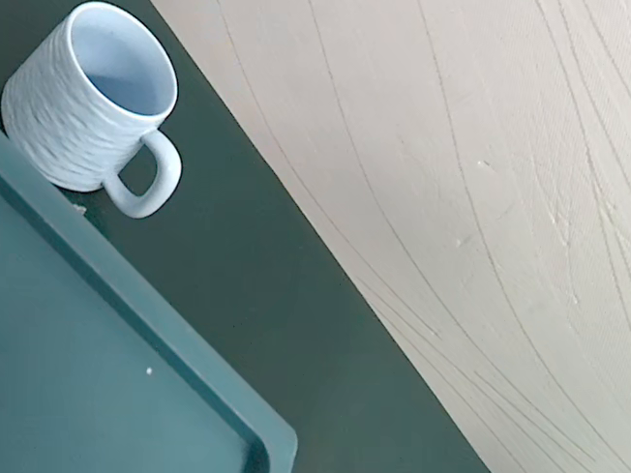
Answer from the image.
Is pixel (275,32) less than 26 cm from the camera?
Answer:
no
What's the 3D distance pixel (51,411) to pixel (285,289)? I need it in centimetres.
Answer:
45.3 cm
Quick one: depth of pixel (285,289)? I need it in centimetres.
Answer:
58.1 cm
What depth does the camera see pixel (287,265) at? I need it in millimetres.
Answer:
601 mm
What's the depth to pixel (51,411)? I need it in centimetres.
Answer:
12.8 cm
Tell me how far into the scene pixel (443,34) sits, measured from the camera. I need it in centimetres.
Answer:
59.8 cm
